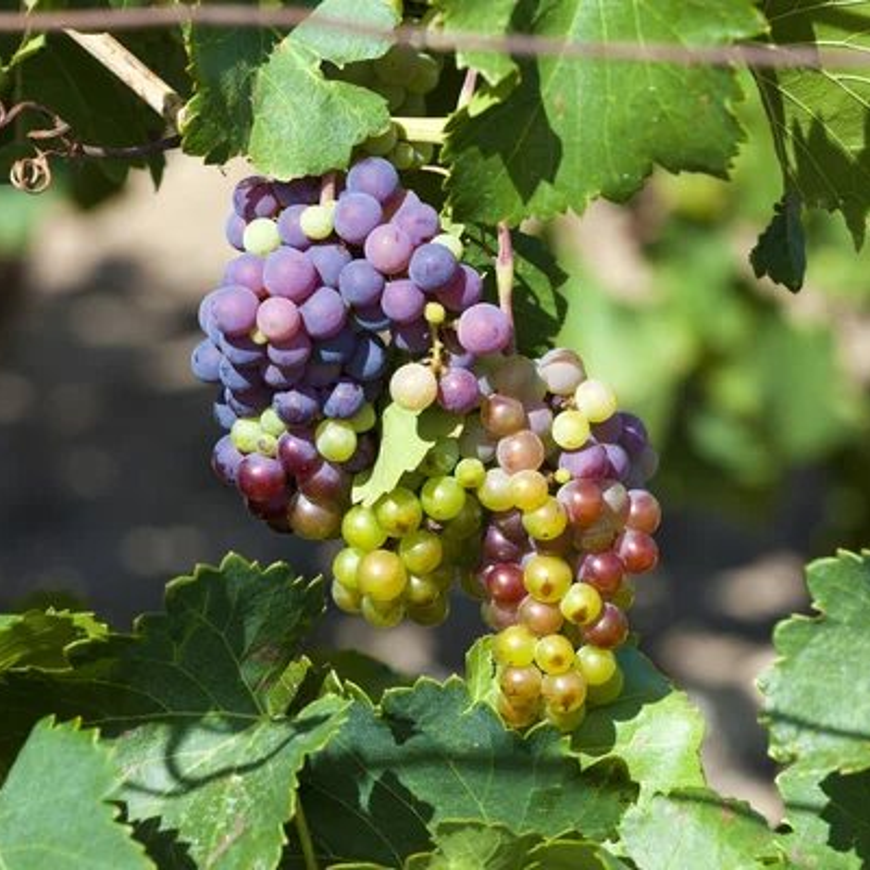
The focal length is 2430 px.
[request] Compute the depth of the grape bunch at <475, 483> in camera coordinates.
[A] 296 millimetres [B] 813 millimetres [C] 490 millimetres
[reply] B
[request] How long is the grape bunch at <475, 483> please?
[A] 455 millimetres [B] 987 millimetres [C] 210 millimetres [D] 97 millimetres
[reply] C
